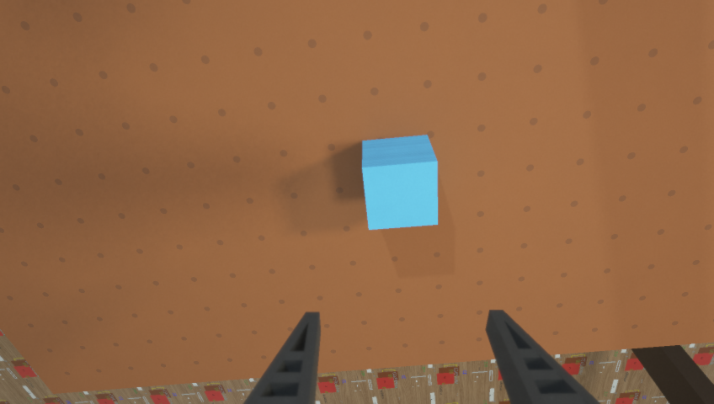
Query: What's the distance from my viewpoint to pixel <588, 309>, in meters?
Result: 0.335
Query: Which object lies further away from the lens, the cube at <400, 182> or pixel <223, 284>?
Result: pixel <223, 284>
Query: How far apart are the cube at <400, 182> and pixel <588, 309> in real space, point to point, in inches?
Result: 8.7
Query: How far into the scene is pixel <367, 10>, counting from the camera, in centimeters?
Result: 22.6
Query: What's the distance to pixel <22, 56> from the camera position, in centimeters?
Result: 24.2
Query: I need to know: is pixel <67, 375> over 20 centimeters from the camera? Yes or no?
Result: yes
